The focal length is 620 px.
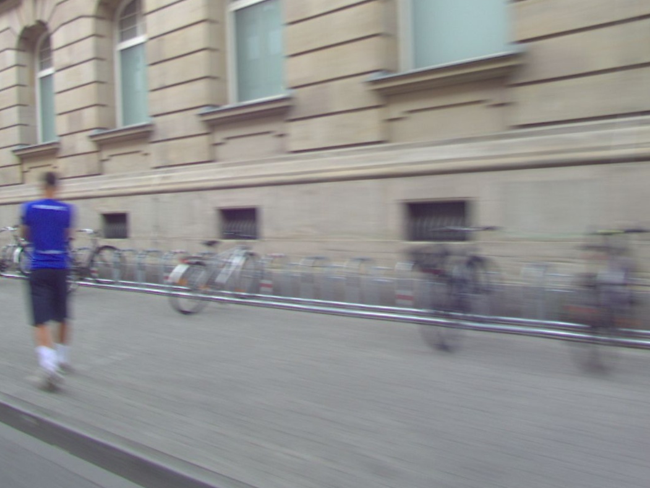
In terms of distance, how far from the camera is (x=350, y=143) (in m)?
8.46

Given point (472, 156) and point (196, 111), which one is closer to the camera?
point (472, 156)

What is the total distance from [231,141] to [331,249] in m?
2.77

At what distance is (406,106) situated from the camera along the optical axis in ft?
26.1

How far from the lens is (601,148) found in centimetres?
640

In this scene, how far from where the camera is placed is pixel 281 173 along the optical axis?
8992 mm

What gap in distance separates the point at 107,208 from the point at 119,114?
6.95 ft

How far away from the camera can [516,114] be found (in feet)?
23.3

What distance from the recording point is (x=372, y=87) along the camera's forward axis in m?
8.02

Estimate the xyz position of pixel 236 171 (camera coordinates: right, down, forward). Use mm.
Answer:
(-1402, -1112, 9598)

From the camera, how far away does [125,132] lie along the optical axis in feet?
37.0

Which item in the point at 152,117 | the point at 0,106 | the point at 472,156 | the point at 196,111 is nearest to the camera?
the point at 472,156

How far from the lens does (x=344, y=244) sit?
827 cm

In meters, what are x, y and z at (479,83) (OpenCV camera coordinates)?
(1.80, -1.83, 7.35)

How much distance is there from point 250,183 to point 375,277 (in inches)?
103

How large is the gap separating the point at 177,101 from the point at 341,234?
427 centimetres

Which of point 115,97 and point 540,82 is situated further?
point 115,97

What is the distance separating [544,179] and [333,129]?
303cm

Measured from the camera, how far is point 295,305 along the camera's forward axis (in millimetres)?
8407

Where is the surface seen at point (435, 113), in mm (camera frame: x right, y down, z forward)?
(1351, -1569, 7733)

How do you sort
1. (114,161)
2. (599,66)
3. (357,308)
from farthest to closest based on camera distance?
(114,161)
(357,308)
(599,66)

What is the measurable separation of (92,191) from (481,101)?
7.97 m

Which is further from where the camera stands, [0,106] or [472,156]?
[0,106]
